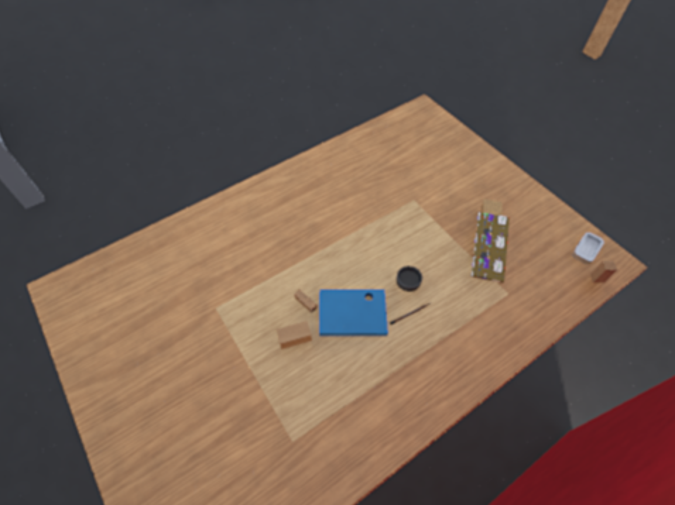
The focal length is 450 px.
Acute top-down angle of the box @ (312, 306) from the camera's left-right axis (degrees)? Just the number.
43
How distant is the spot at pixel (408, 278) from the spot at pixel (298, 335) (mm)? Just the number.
287
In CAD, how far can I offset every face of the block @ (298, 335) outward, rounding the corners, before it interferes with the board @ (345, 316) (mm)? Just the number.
17
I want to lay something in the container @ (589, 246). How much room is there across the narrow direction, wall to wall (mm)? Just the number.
33
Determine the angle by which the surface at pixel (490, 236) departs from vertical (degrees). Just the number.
79
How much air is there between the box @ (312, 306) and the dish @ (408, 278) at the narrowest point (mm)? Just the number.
188
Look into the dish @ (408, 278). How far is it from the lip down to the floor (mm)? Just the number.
17
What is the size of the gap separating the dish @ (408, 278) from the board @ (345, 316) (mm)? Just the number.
36
